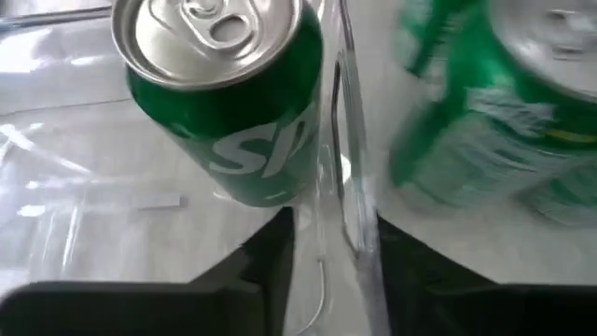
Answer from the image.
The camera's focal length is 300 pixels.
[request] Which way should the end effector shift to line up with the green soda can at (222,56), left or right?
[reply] Left
